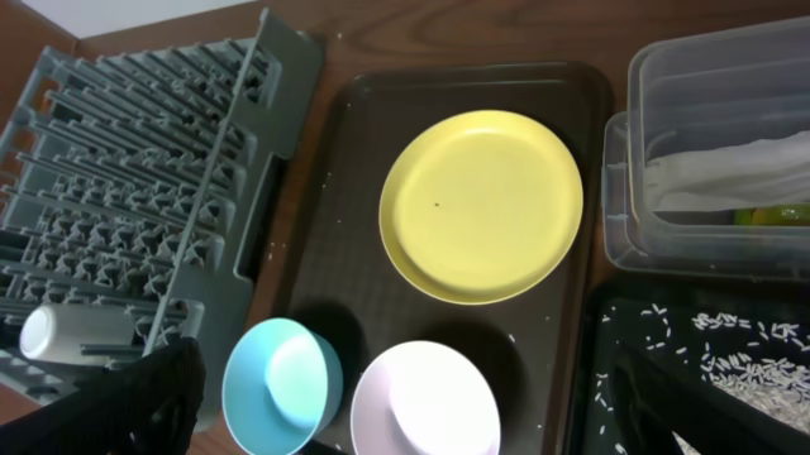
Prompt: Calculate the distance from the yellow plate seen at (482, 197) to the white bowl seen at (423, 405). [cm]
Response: 19.2 centimetres

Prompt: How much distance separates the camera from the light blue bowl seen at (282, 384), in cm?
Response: 41.4 centimetres

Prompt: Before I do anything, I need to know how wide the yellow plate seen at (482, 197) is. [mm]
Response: 184 millimetres

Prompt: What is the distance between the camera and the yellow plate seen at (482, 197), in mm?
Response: 386 millimetres

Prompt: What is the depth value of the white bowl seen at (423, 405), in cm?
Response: 35.1 centimetres

